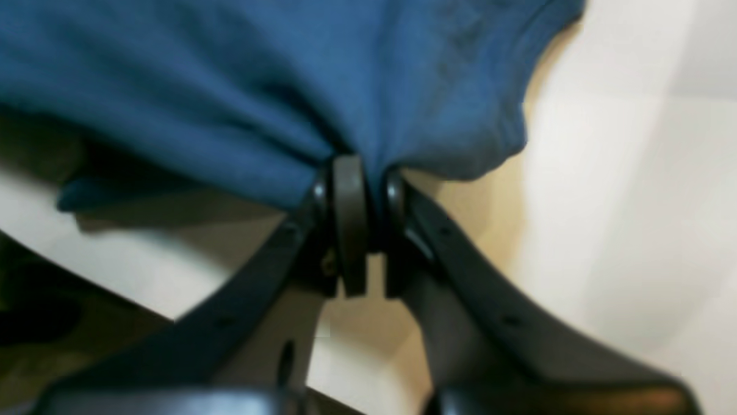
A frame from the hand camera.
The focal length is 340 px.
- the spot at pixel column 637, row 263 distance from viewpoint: 21.9 cm
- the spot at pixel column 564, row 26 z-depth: 23.0 cm
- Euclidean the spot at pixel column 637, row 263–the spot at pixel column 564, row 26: 16.8 cm
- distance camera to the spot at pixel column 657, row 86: 23.1 cm
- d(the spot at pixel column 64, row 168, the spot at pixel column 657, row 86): 41.1 cm
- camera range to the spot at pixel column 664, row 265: 21.9 cm
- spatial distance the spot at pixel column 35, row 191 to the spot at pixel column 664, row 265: 42.2 cm
